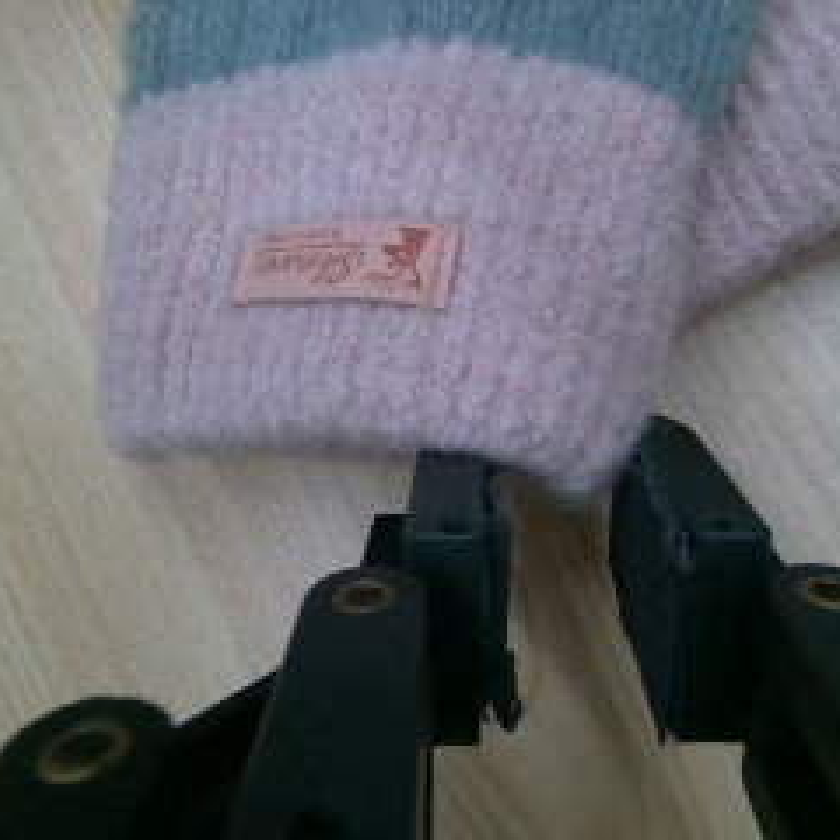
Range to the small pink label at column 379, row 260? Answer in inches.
I'd say 3.9 in.
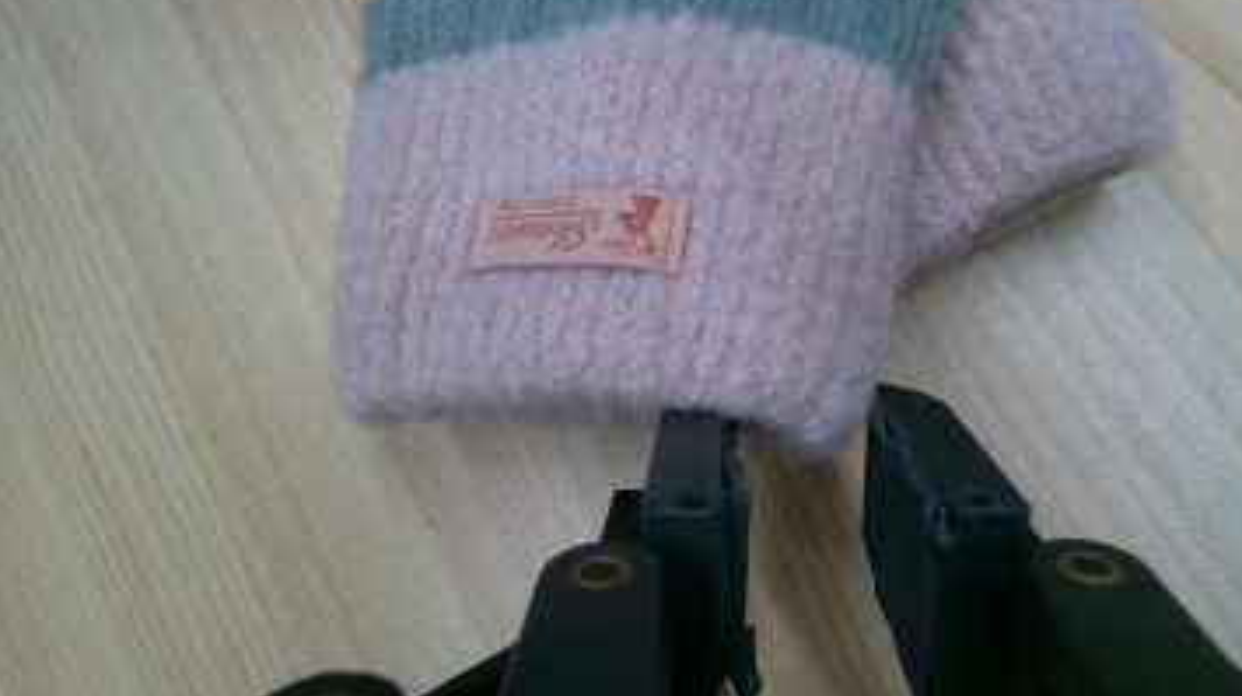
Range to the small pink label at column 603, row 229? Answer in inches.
I'd say 4.0 in.
